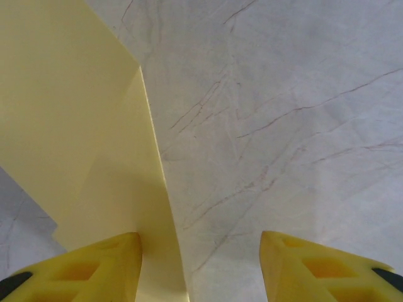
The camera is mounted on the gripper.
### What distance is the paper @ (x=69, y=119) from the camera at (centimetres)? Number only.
12.8

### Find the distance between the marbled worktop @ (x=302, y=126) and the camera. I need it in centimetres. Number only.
10.7

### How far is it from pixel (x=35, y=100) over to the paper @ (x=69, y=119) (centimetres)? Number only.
2.3

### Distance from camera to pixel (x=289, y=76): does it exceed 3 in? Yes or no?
Yes

